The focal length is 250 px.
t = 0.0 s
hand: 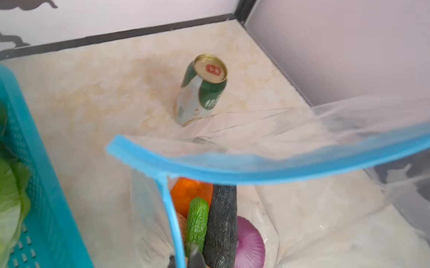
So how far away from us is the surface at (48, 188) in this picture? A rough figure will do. approx. 0.22 m
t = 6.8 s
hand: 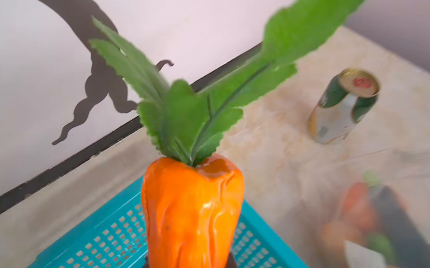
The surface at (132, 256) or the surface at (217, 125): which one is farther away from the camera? the surface at (132, 256)
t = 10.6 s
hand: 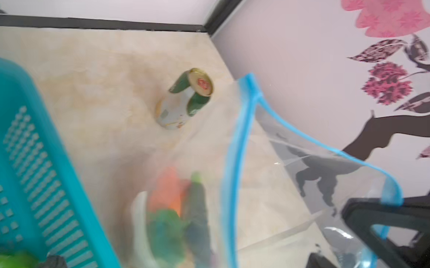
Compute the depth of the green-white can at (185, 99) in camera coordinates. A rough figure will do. approx. 0.41 m
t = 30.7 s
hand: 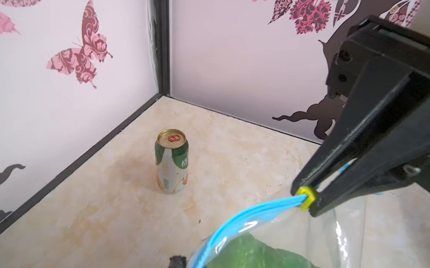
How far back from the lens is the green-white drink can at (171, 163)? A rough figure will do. approx. 0.45 m
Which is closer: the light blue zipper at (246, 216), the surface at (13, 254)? the light blue zipper at (246, 216)
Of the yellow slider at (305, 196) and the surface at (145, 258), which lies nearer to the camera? the yellow slider at (305, 196)
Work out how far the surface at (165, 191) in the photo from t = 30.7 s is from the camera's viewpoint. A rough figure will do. approx. 0.49 m
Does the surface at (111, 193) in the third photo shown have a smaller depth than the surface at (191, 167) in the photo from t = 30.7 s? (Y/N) Y
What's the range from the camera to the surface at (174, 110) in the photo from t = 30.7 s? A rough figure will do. approx. 0.74 m
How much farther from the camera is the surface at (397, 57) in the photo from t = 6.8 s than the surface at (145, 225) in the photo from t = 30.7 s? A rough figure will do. 0.16 m
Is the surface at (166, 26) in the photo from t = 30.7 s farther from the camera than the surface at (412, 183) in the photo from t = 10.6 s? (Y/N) Y
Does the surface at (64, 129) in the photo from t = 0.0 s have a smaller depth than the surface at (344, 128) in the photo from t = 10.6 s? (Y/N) Y
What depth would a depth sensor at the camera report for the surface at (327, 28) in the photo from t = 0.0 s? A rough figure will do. approx. 0.59 m
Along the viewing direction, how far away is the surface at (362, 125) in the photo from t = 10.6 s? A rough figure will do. approx. 0.63 m
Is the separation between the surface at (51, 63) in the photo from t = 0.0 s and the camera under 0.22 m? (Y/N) N
